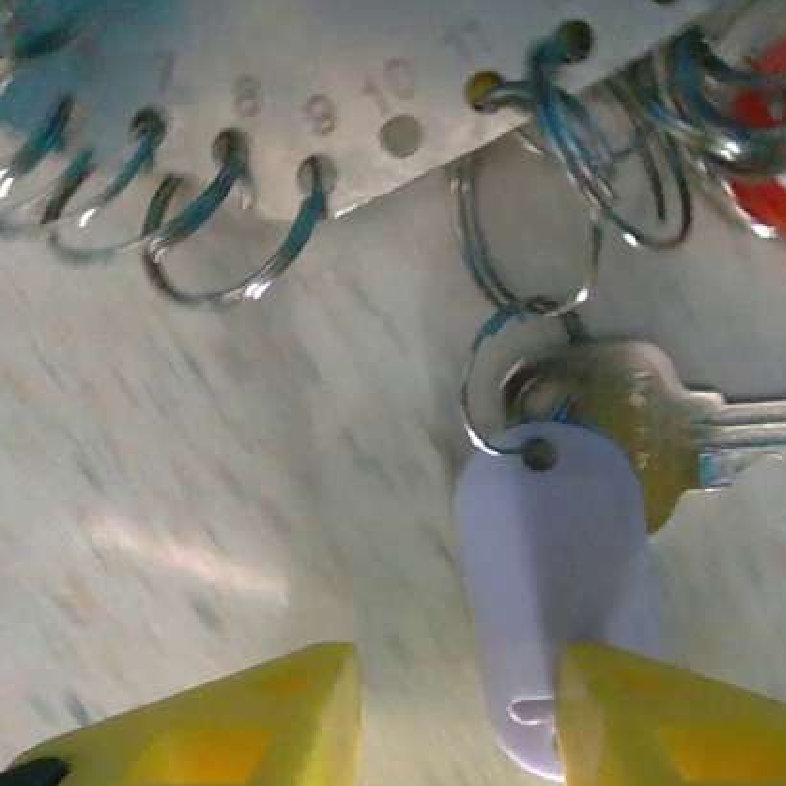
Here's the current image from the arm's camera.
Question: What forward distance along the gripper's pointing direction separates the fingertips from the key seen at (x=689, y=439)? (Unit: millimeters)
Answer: About 8 mm.

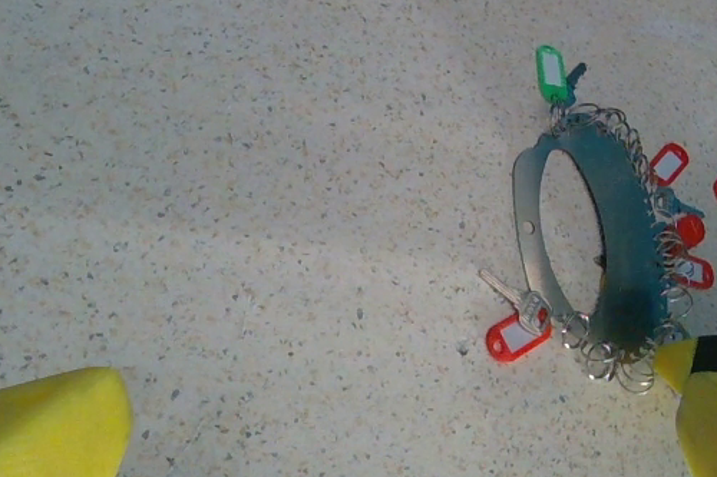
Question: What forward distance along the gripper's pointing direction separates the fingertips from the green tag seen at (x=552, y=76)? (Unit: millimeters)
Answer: About 335 mm.

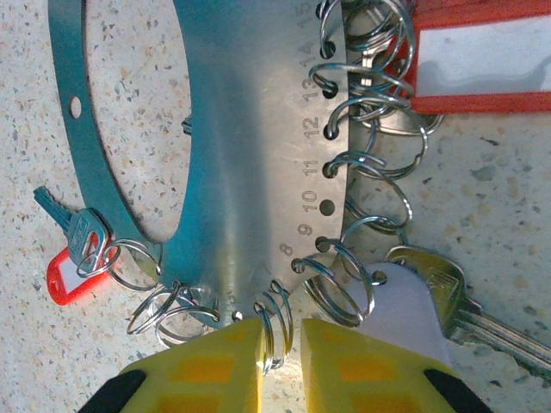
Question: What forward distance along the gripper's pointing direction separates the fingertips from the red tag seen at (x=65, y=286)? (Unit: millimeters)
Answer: About 52 mm.

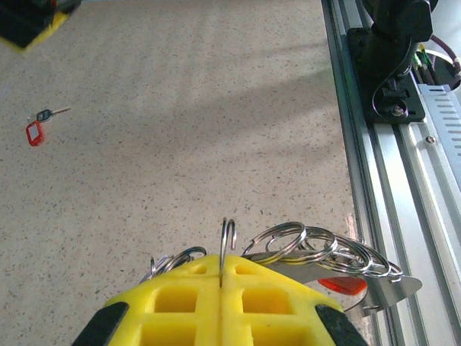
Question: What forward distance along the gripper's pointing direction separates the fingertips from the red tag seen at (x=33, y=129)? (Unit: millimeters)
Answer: About 332 mm.

